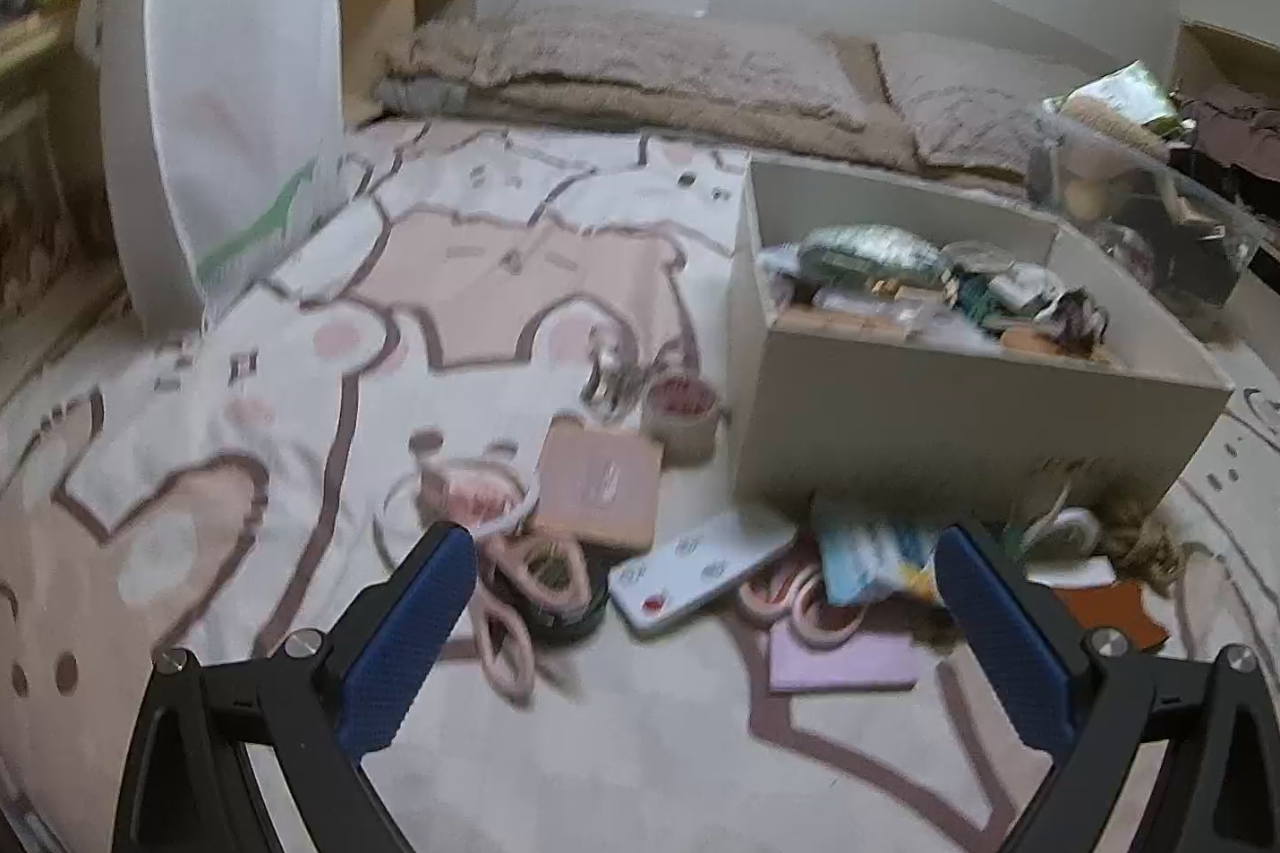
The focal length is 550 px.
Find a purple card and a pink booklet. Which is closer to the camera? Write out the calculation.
Purple card: pixel (841, 664), depth ≈ 20.4 cm
Pink booklet: pixel (600, 485), depth ≈ 26.3 cm
Depths: 20.4 < 26.3
Answer: purple card
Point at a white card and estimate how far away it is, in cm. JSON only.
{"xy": [703, 566], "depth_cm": 23.1}
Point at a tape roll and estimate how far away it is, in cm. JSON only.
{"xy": [682, 413], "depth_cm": 30.1}
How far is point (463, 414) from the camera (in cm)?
30.0
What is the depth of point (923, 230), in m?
0.440
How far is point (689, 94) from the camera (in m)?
0.820
